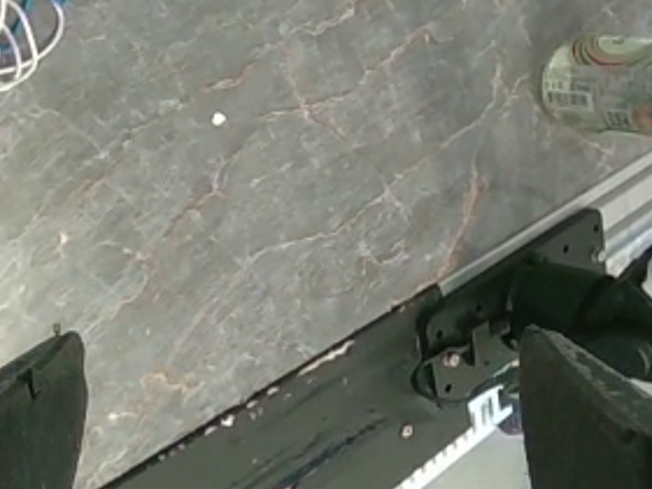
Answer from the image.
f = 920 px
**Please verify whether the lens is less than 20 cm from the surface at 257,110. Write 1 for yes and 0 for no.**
0

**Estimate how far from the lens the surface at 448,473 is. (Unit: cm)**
It's 62.1 cm away.

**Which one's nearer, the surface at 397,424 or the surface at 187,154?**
It looks like the surface at 187,154 is nearer.

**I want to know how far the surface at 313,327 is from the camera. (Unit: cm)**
Roughly 52.0 cm from the viewpoint.

